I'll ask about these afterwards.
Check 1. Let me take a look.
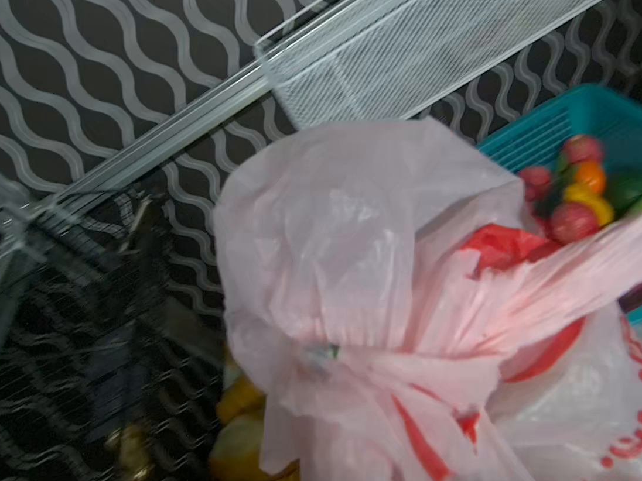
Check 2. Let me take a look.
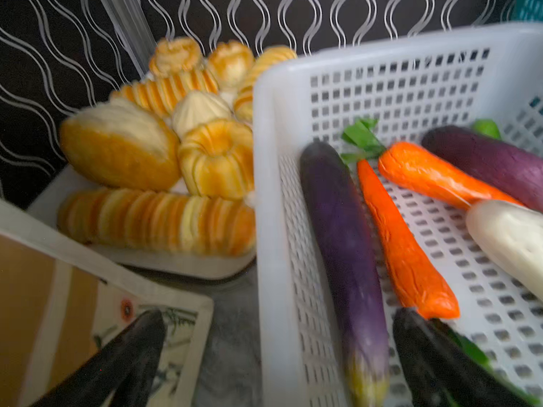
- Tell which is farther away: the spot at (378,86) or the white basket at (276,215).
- the spot at (378,86)
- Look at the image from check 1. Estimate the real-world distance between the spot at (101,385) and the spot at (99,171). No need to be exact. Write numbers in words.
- twenty-four centimetres
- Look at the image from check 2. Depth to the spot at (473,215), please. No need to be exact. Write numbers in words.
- eighteen centimetres
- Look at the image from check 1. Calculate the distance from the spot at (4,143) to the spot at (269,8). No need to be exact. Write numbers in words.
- thirty-six centimetres
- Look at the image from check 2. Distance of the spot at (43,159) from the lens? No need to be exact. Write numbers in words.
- twenty-eight centimetres
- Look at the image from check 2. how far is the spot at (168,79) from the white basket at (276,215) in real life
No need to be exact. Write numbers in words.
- thirty centimetres
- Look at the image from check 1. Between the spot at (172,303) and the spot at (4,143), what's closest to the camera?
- the spot at (4,143)
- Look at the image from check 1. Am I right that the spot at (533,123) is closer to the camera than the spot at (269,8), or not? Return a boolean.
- false
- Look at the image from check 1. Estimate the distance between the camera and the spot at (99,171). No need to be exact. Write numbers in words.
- fifty-two centimetres
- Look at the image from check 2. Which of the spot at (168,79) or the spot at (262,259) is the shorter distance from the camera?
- the spot at (262,259)
